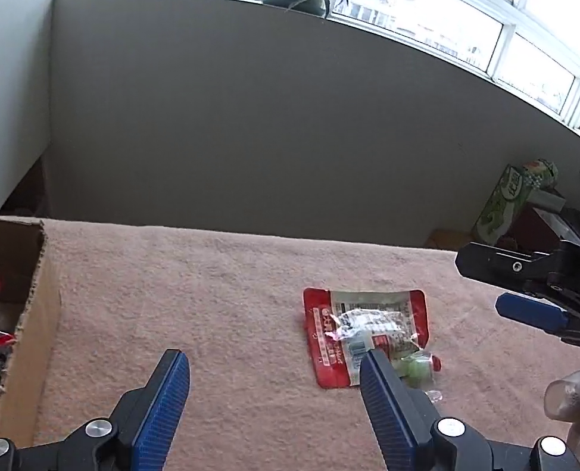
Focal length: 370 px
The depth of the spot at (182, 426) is 17.2 cm.
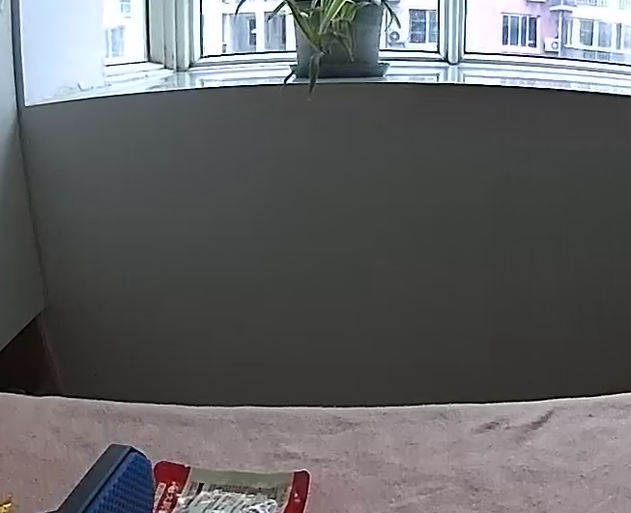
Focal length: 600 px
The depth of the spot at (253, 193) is 81.4 cm.
